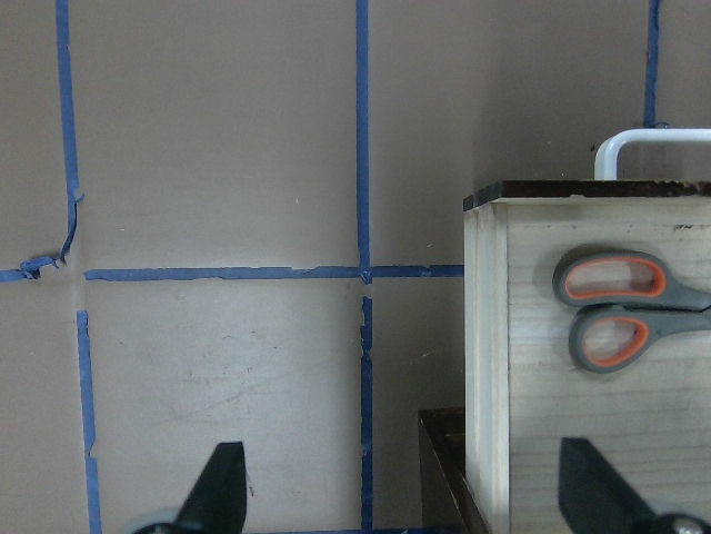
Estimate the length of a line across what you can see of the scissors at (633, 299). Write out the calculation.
Real span ≈ 6.5 cm
Edge pixels: (621, 250), (646, 348)
Span in pixels = √((646 − 621)² + (348 − 250)²) = 101 px
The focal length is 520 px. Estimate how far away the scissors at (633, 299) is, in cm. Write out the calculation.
Distance = focal length × real span / span in pixels = 520 × 6.5 / 101 = 33.5 cm
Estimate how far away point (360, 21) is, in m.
0.425
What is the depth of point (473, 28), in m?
0.429
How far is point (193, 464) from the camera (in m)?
0.456
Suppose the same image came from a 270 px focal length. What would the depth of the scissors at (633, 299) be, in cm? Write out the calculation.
Distance = focal length × real span / span in pixels = 270 × 6.5 / 101 = 17.4 cm
